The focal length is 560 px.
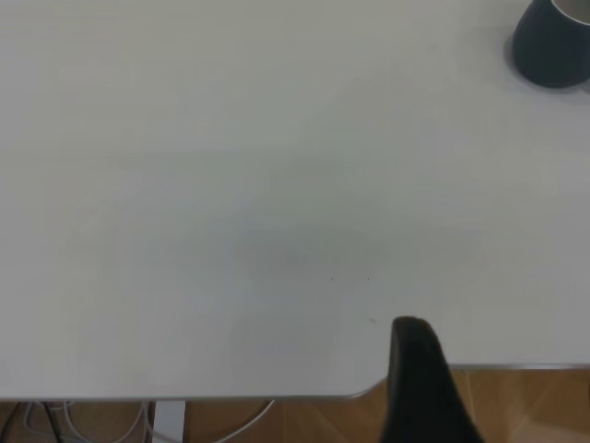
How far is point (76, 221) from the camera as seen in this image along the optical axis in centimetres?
50.2

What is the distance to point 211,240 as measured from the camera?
500 mm

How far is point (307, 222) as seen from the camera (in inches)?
20.09

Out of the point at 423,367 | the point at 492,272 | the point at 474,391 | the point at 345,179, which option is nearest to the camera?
the point at 423,367

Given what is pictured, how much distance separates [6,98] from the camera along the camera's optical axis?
55.5cm

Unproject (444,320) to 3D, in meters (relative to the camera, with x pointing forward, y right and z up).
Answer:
(0.476, 0.120, -0.078)

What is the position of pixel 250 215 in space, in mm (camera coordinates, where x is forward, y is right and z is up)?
(512, -46, 12)

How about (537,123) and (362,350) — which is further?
(537,123)

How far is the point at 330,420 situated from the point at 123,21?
3.472ft

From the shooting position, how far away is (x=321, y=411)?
54.18 inches

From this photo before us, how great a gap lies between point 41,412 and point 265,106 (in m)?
1.21

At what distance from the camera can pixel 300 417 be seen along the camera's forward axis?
1.37 metres

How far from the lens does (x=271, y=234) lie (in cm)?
50.4

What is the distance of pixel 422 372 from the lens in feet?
0.32

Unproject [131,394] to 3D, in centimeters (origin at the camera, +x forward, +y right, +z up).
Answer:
(44.5, -13.3, -13.0)

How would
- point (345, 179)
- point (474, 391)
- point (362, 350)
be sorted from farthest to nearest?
point (474, 391), point (345, 179), point (362, 350)

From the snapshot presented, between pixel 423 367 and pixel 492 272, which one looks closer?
pixel 423 367

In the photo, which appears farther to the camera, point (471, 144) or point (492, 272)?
point (471, 144)

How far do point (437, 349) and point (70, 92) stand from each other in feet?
1.78

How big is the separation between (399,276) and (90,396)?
0.27m

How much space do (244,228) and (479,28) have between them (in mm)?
344

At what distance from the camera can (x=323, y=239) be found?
1.653ft

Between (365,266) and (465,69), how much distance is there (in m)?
0.25
